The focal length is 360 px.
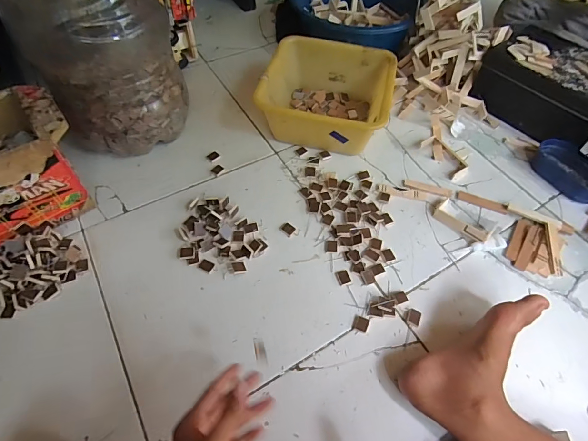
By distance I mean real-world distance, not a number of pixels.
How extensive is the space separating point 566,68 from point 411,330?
0.661 meters

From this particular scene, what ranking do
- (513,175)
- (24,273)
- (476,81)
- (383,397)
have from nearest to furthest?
(383,397)
(24,273)
(513,175)
(476,81)

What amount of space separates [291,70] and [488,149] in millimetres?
487

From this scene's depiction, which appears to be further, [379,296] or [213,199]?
[213,199]

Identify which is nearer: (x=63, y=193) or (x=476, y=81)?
(x=63, y=193)

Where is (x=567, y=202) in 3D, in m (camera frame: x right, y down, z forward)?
(0.555, -0.038, 0.706)

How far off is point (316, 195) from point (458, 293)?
309mm

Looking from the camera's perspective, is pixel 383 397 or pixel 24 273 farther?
pixel 24 273

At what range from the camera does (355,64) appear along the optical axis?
0.826 metres

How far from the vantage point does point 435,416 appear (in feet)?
1.525

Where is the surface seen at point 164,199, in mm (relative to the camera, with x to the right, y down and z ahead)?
(-248, -41, 709)

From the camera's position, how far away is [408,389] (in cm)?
49.2

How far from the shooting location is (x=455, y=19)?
77.8cm

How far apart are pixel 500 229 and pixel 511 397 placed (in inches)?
11.57

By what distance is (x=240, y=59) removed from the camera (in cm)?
96.9

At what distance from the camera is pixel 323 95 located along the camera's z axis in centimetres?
87.0

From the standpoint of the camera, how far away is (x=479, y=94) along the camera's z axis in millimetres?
846

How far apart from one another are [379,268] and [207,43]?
31.82 inches

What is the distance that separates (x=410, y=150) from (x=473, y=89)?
0.249m

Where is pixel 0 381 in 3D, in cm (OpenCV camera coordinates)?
(-41.0, 22.4, 53.7)

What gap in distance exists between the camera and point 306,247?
65.4 centimetres

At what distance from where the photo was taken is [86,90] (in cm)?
60.5

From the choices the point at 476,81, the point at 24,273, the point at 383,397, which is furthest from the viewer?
the point at 476,81
